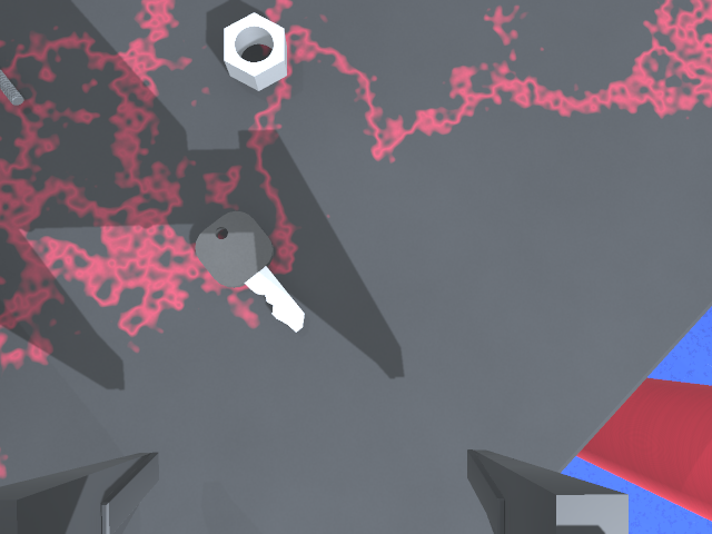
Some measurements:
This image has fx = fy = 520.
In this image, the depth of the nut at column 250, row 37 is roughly 17 cm.
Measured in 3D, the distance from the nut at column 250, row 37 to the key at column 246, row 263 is 8 cm.
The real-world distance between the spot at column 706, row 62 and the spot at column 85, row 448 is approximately 24 cm.
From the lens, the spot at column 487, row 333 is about 17 cm away.
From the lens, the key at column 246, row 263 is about 16 cm away.
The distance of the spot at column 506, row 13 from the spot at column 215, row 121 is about 11 cm.
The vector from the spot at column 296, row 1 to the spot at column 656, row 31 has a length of 13 cm.
